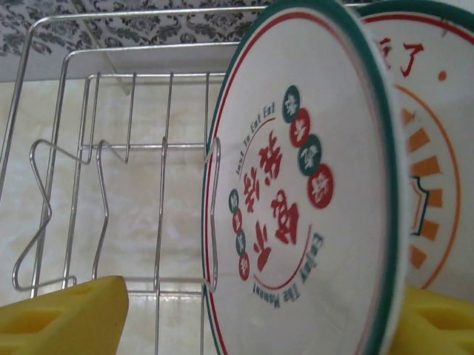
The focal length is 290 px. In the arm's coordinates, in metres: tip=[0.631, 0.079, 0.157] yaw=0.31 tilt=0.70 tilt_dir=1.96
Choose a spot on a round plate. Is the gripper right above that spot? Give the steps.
Round plate: pixel (424, 37)
Where the gripper would land: (249, 269)
Gap right in the picture ≈ 0.069 m
Gap up in the picture ≈ 0.086 m
Picture right, in the arm's axes = (cos(yaw), sin(yaw)) = (cos(0.31), sin(0.31)) = (0.952, 0.305)
Picture up, in the arm's axes = (-sin(yaw), cos(yaw)) = (-0.305, 0.952)
Move = gap right × picture right + gap up × picture up = 0.069 × (0.952, 0.305) + 0.086 × (-0.305, 0.952) = (0.039, 0.103) m
Goal = tip + move = (0.631, 0.079) + (0.039, 0.103) = (0.670, 0.182) m
Distance to move = √(0.039² + 0.103²) = 0.110 m
Lined up (within 0.02 m)? 0.110 ≥ 0.02, so no
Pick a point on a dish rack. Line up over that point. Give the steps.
Dish rack: pixel (157, 290)
Where the gripper would land: (249, 269)
Gap right in the picture ≈ -0.072 m
Gap up in the picture ≈ -0.016 m
Picture right, in the arm's axes = (cos(yaw), sin(yaw)) = (cos(0.31), sin(0.31)) = (0.952, 0.305)
Picture up, in the arm's axes = (-sin(yaw), cos(yaw)) = (-0.305, 0.952)
Move = gap right × picture right + gap up × picture up = -0.072 × (0.952, 0.305) + (-0.016) × (-0.305, 0.952) = (-0.064, -0.037) m
Goal = tip + move = (0.631, 0.079) + (-0.064, -0.037) = (0.567, 0.042) m
Distance to move = √((-0.064)² + (-0.037)²) = 0.074 m
Lined up to begin with (within 0.02 m)? 0.074 ≥ 0.02, so no
